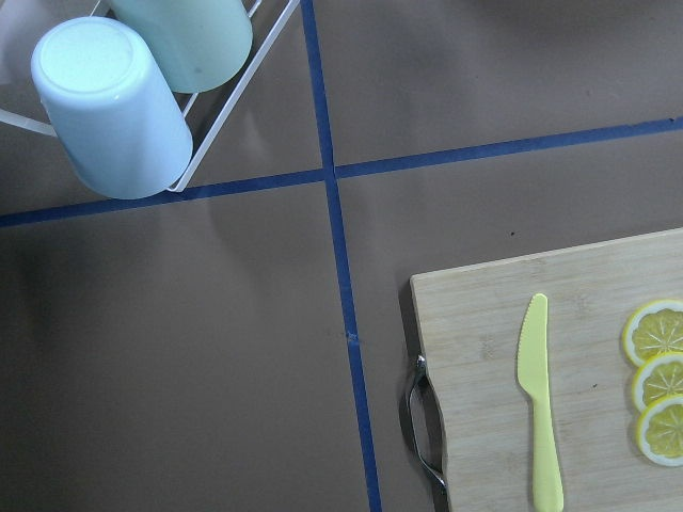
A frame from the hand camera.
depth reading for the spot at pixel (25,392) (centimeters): 41
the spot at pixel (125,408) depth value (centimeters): 41
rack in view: Yes.
